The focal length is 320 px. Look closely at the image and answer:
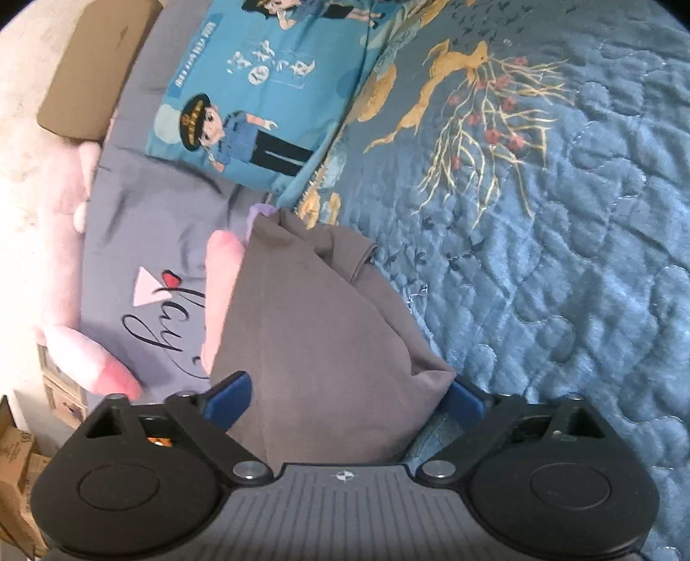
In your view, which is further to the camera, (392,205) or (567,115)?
(392,205)

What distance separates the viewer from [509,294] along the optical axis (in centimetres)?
12.6

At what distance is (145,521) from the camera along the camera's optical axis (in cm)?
3.4

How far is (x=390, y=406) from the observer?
0.421ft

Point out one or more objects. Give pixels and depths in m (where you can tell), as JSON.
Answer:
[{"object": "pink plush", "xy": [65, 216]}, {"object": "blue cartoon-police pillow", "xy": [259, 86], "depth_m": 0.372}]

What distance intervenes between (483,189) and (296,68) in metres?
0.361

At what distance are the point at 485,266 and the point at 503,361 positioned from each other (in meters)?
0.046

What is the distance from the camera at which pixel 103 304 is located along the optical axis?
60.8 cm

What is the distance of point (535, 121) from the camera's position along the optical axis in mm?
122

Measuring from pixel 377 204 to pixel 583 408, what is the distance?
8.28 inches

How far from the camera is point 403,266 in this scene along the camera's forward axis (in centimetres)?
19.7

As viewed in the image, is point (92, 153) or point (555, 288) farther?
point (92, 153)

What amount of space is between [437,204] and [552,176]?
77mm

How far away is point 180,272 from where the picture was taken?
60.1 centimetres

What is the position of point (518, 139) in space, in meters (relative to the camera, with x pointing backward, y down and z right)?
(-0.131, -0.082, 0.088)

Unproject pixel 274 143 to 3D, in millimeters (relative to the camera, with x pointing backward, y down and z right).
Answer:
(-402, -220, -100)

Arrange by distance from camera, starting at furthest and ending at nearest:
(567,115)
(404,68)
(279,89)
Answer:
(279,89) → (404,68) → (567,115)

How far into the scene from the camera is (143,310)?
626 mm
